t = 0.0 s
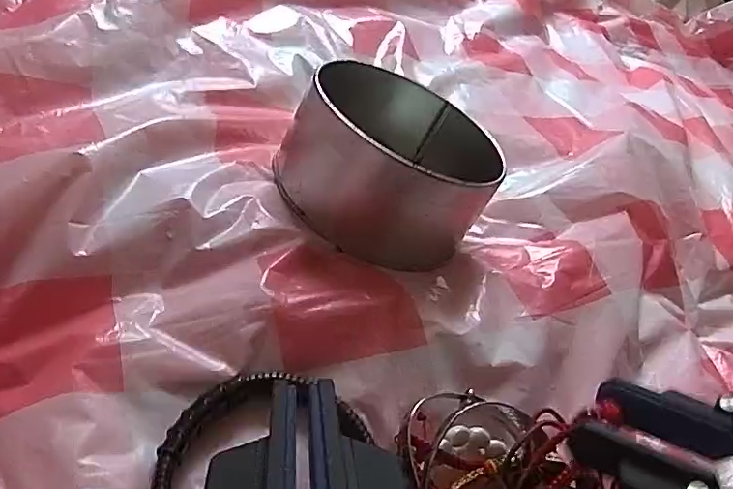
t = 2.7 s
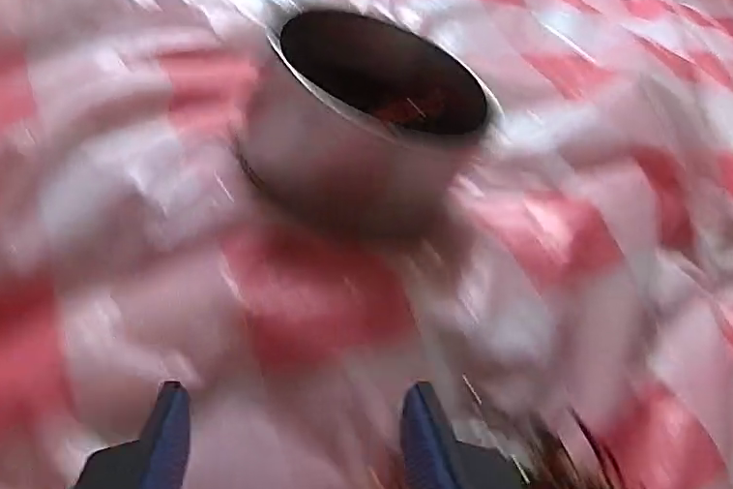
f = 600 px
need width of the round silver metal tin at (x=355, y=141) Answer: Measured across, the round silver metal tin at (x=355, y=141) comes to 82 mm.
